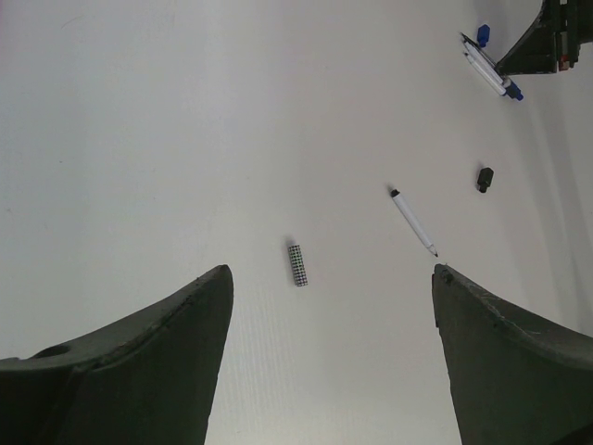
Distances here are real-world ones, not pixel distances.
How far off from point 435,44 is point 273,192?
1.036ft

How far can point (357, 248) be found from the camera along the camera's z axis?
37.5cm

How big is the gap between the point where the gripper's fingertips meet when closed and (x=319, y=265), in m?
0.206

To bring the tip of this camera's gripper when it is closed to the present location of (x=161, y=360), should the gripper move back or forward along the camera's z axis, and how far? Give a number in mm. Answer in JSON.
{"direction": "back", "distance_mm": 57}

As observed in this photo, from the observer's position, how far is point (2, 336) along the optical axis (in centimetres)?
25.0

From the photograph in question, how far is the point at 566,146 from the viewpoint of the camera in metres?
0.602

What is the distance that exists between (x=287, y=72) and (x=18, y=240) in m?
0.252

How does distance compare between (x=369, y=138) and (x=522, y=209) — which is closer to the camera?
(x=369, y=138)

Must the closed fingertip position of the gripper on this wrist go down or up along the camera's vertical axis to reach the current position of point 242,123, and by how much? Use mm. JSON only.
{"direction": "up", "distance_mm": 103}

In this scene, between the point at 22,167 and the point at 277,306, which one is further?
the point at 277,306

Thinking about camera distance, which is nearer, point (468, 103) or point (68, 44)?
point (68, 44)

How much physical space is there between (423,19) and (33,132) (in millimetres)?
443

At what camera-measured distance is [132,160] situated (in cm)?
30.1

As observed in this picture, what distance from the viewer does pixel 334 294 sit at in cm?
35.5

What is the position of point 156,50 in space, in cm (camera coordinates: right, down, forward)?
(-11.0, -13.6, 32.5)

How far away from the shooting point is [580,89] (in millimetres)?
665

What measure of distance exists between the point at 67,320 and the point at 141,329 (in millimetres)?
211

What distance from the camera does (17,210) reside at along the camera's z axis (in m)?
0.265

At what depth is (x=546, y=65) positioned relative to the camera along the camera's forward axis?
0.487 m

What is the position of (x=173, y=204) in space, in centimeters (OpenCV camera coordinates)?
(-9.1, -1.4, 30.9)

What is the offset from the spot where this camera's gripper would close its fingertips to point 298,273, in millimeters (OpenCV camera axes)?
(-11, 24, 190)

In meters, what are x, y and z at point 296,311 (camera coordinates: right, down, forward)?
(0.001, 0.075, 0.336)

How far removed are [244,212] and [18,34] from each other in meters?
0.191

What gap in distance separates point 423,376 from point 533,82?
1.617 feet

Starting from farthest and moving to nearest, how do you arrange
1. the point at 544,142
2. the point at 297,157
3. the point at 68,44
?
the point at 544,142 > the point at 297,157 > the point at 68,44

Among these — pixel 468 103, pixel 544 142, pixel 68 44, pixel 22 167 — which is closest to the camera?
pixel 22 167

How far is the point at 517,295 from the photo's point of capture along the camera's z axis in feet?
1.553
